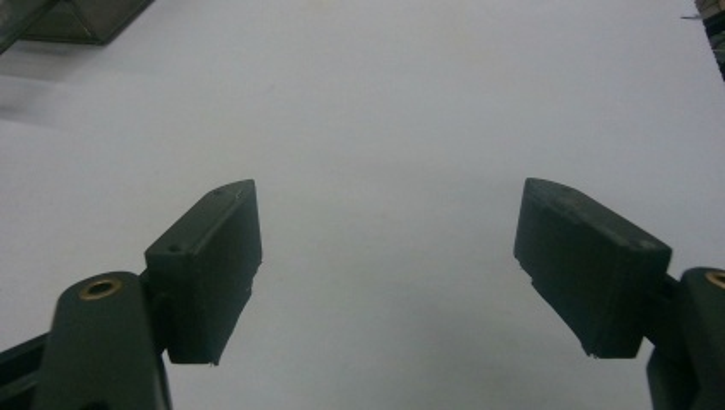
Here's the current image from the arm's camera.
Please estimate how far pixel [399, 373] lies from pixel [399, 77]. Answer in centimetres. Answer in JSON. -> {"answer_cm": 16.5}
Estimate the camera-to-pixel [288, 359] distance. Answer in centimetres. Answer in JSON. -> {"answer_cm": 13.7}
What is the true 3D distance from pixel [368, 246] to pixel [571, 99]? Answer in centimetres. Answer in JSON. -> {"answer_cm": 14.1}
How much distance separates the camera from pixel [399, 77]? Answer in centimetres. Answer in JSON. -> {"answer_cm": 22.3}
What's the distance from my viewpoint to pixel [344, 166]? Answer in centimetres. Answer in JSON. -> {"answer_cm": 18.8}
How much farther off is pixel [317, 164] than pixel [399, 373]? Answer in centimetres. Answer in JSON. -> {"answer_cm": 5.8}
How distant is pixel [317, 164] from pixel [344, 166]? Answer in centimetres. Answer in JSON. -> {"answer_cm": 1.4}
